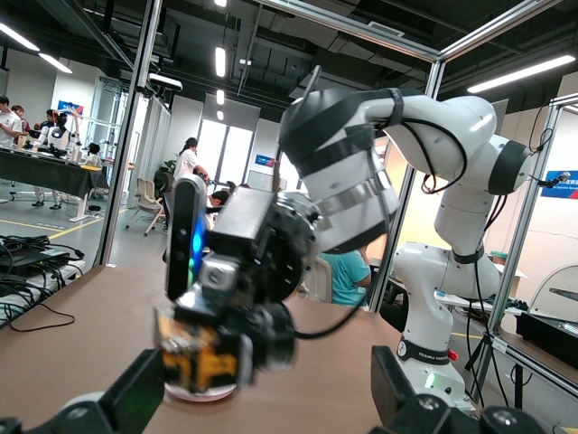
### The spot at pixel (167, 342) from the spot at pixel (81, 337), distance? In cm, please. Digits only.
75.8

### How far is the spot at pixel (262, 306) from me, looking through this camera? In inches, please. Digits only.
10.3

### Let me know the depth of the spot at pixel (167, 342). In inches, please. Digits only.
8.5

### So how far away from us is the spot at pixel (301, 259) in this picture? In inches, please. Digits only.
13.0

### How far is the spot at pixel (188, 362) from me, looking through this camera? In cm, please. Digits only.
21.4

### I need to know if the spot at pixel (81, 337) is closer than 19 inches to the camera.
no

